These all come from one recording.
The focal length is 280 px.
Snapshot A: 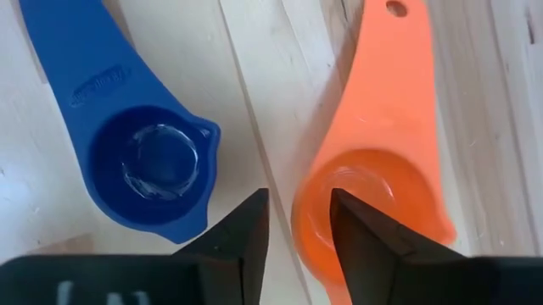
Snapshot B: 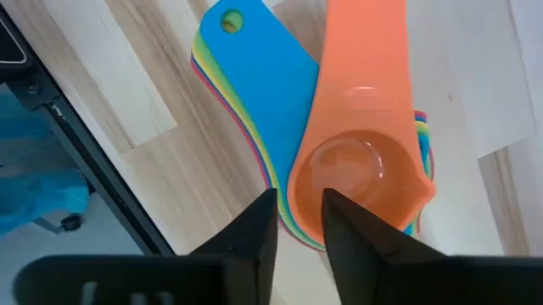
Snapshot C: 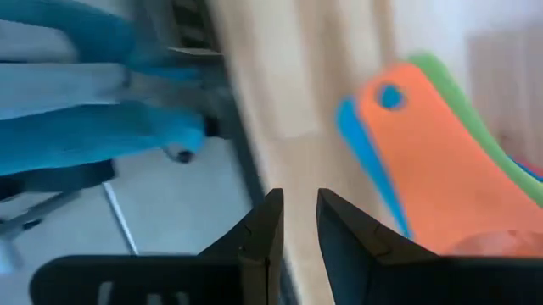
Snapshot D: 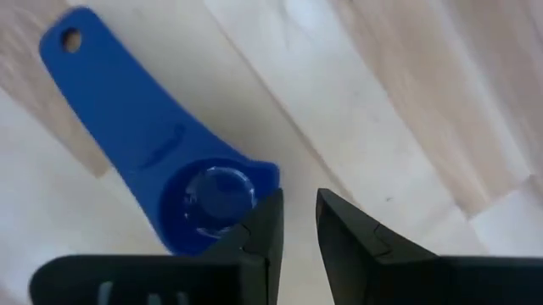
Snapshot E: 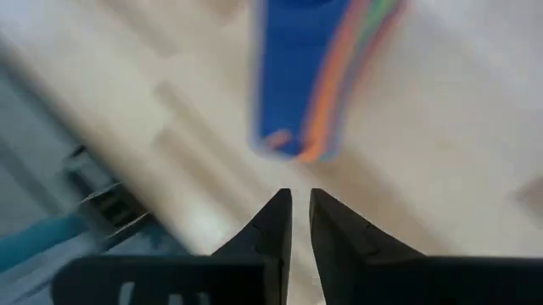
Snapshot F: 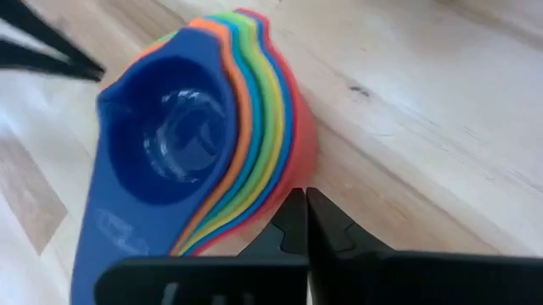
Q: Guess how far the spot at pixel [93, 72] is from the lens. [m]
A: 0.143
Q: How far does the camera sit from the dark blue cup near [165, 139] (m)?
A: 0.106
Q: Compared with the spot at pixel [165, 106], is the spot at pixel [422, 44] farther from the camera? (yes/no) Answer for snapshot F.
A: Yes
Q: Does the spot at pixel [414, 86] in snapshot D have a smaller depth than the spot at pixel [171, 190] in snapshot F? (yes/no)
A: No
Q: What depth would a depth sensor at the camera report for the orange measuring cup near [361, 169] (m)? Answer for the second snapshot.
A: 0.128
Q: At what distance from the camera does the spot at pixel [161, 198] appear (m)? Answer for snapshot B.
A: 0.194
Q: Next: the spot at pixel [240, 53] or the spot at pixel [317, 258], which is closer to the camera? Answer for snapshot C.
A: spot at pixel [240, 53]
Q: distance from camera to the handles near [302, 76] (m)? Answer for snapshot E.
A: 0.200
